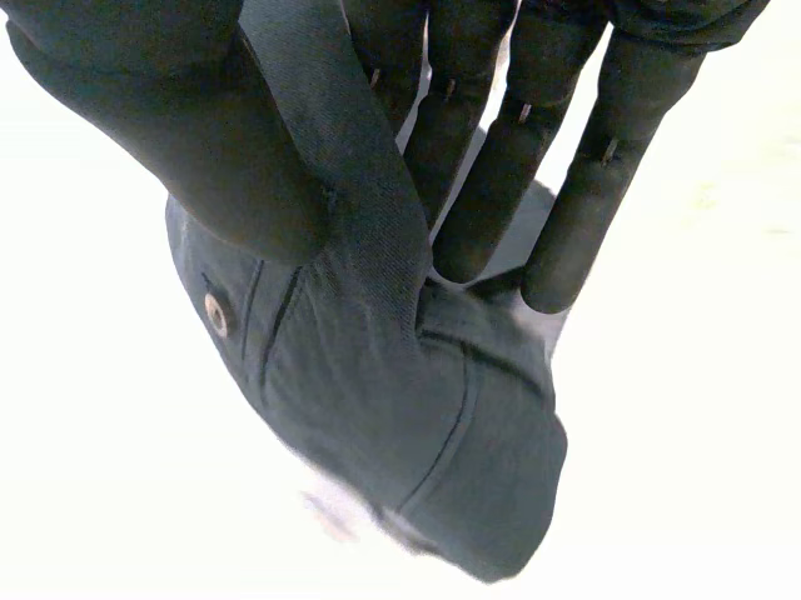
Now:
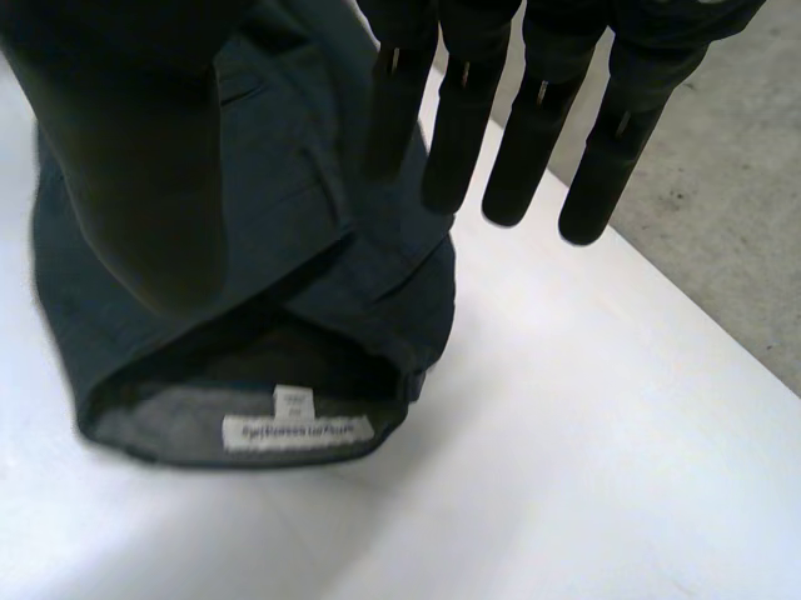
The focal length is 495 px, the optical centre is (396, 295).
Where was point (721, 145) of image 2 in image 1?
out of view
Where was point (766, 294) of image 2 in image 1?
out of view
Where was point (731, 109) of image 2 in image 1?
out of view
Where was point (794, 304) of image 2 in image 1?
out of view
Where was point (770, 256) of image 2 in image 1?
out of view
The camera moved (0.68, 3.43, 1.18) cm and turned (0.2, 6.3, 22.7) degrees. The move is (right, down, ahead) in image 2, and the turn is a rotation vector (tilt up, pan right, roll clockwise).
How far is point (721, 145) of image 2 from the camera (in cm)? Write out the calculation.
Match in image 1: out of view, so can't triangulate
Depth by eye: about 52.1 cm
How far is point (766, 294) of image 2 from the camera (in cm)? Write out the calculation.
Match in image 1: out of view, so can't triangulate
Depth by eye: about 53.4 cm
